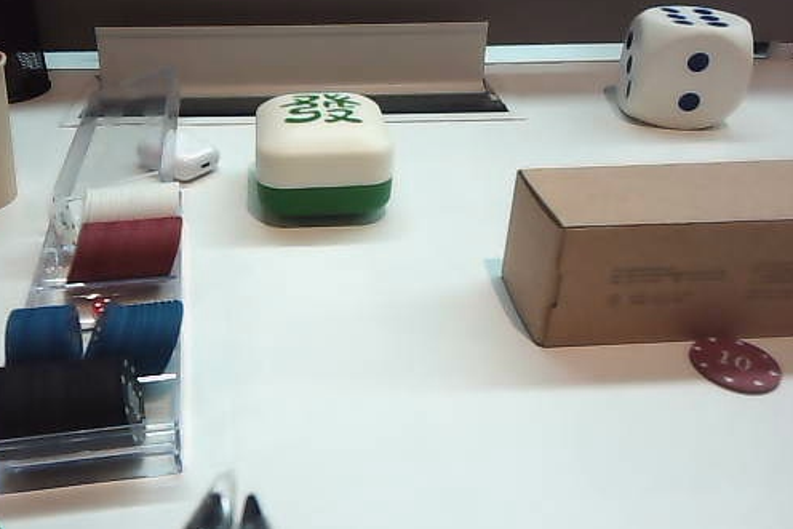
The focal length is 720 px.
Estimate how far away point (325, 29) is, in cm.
68.0
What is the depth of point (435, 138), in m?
0.582
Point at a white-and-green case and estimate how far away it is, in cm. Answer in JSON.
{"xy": [325, 157], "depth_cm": 43.4}
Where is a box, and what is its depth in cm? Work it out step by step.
Location: (653, 248)
Edge pixels: (647, 165), (654, 342)
Size in the image = √((654 - 647)² + (342 - 165)²) = 177 px
True size ≈ 8.9 cm
Distance = focal length · true size / size in the image = 720 · 8.9 / 177 = 36.2 cm
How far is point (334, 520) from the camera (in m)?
0.271
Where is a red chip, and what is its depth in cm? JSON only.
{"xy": [734, 365], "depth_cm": 33.9}
